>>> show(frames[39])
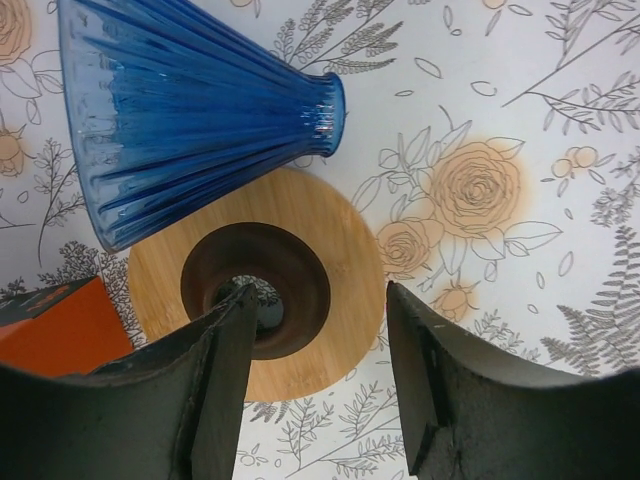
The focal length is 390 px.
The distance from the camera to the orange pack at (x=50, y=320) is 16.0 cm.
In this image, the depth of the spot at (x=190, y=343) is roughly 8.8 cm.
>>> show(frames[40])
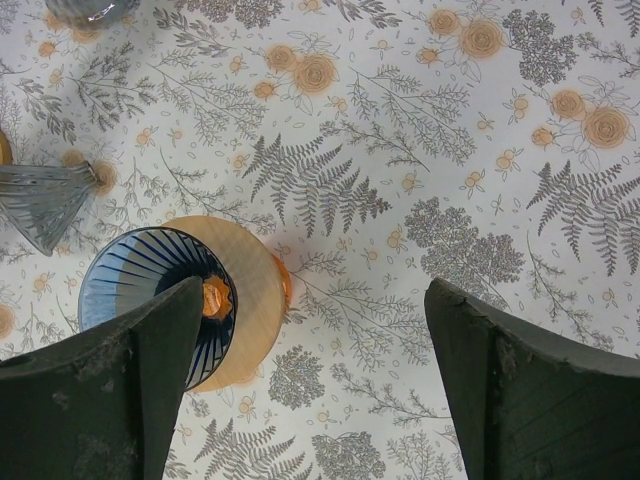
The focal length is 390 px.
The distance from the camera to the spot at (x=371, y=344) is 38.8 cm.
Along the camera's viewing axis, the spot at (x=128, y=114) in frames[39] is 11.3 cm out.
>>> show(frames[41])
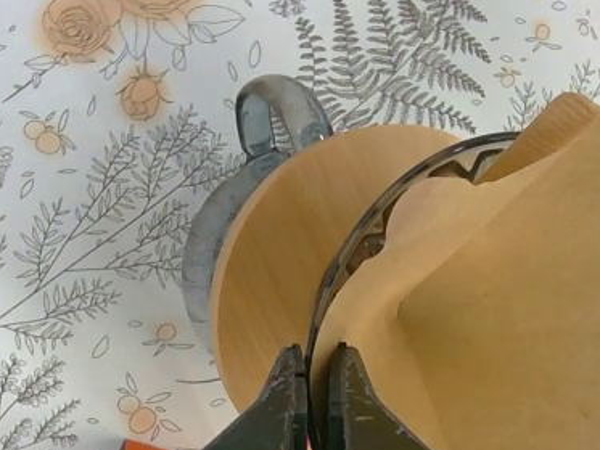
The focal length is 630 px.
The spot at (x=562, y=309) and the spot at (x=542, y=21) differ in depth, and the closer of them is the spot at (x=562, y=309).
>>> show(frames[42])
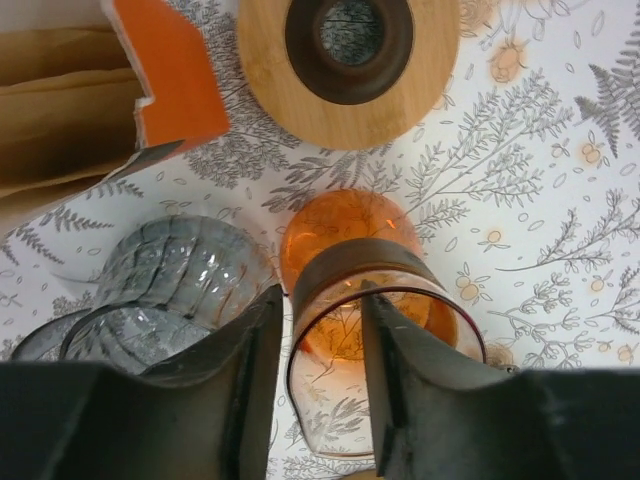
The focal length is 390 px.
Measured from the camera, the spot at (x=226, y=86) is 22.4 cm away.
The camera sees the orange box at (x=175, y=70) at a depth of 14.3 cm.
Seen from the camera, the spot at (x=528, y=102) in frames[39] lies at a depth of 16.2 cm.
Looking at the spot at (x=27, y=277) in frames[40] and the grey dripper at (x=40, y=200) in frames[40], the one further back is the spot at (x=27, y=277) in frames[40].
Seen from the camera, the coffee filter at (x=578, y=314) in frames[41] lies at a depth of 16.1 cm.
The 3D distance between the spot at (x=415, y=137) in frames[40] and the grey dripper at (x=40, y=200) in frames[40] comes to 37.4 cm.
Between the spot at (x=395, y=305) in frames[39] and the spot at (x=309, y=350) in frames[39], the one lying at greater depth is the spot at (x=309, y=350) in frames[39].
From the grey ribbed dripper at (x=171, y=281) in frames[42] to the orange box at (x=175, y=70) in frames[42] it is 9.3 cm.
